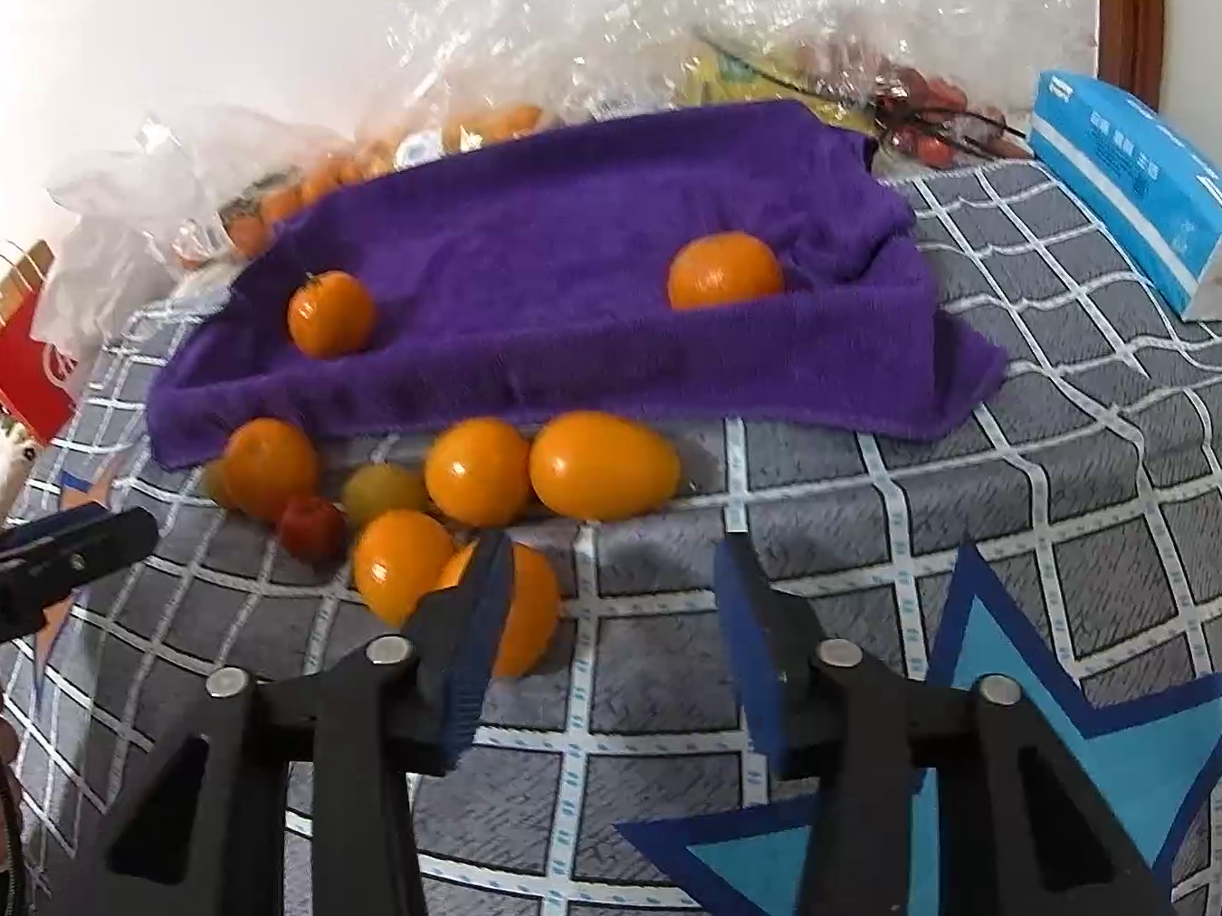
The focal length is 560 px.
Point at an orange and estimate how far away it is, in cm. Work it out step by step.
Pixel: (720, 268)
Opposite edges: (668, 276), (778, 260)
Apparent span = sqrt((778 - 668)**2 + (276 - 260)**2) = 111 px
Physical span ~ 4.0 cm
Distance from the camera = focal length * physical span / apparent span = 560 * 4.0 / 111 = 20.2 cm
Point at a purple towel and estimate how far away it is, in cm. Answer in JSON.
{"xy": [514, 268], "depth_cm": 26.9}
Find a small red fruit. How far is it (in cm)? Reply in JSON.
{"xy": [313, 525], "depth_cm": 16.4}
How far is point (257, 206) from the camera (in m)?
0.401
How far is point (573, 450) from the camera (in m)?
0.154
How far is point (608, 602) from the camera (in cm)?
14.5
